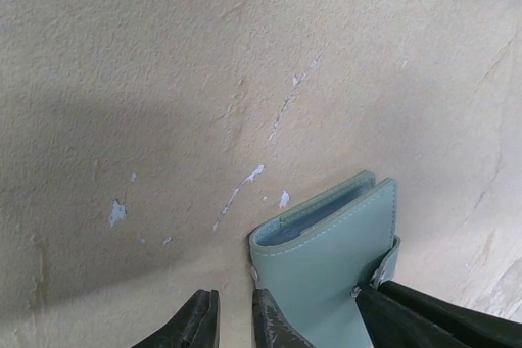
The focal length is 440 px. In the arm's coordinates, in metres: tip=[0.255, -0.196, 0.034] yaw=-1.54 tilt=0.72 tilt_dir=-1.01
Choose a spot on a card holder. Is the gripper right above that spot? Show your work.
Card holder: pixel (325, 246)
Spot straight below the gripper: (194, 264)
Gap right in the picture ≈ 0.053 m
Gap up in the picture ≈ -0.003 m
Picture right, in the arm's axes = (cos(yaw), sin(yaw)) = (cos(-1.54), sin(-1.54)) = (0.031, -1.000)
Picture up, in the arm's axes = (-sin(yaw), cos(yaw)) = (1.000, 0.031)
Move = gap right * picture right + gap up * picture up = 0.053 * (0.031, -1.000) + (-0.003) * (1.000, 0.031) = (-0.001, -0.053) m
Target = tip + move = (0.255, -0.196) + (-0.001, -0.053) = (0.254, -0.249) m
Distance to move = sqrt((-0.001)^2 + (-0.053)^2) = 0.053 m
Lined up (within 0.02 m)? 0.053 >= 0.02, so no
